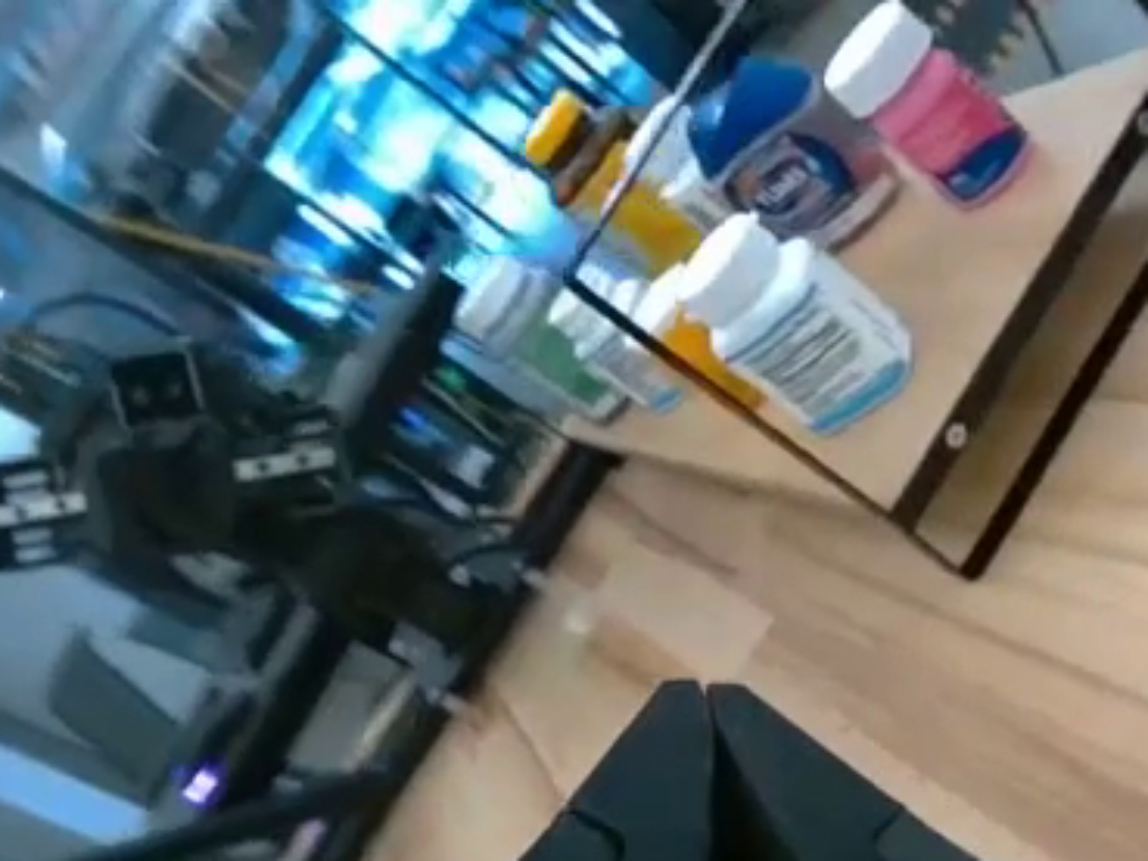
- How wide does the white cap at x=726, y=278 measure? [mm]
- Roughly 40 millimeters.
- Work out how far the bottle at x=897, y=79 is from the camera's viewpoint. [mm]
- Roughly 371 millimeters.
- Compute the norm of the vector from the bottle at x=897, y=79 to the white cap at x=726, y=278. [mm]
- Roughly 99 millimeters.
